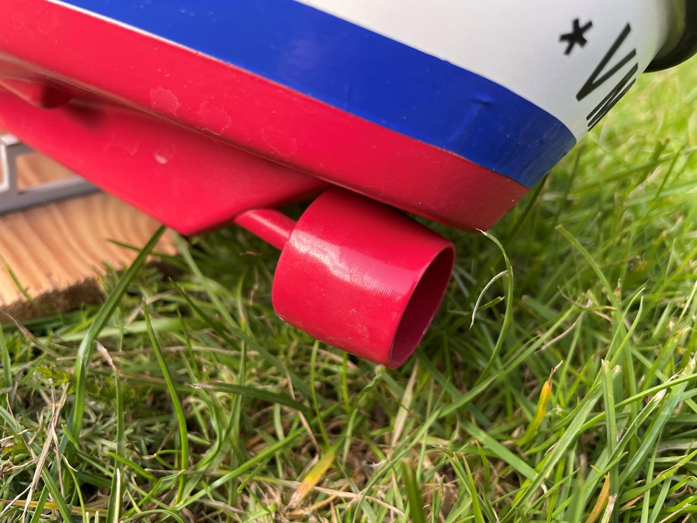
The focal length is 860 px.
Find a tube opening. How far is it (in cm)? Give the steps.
Pixel: (422, 306)
Edges: (393, 367), (451, 246)
Size in pixels = sqrt((451 - 393)^2 + (367 - 246)^2) = 134 px
Actual size: about 4.4 cm
Depth = focal length * actual size / size in pixels = 860 * 4.4 / 134 = 28.2 cm
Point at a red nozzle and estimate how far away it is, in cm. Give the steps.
Pixel: (357, 274)
Edges: (240, 215), (434, 314)
Size in pixels = sqrt((434 - 240)^2 + (314 - 215)^2) = 218 px
Actual size: about 6.6 cm
Depth = focal length * actual size / size in pixels = 860 * 6.6 / 218 = 26.0 cm
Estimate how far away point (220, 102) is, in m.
0.245
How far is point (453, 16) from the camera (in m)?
0.227
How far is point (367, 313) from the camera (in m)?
0.256
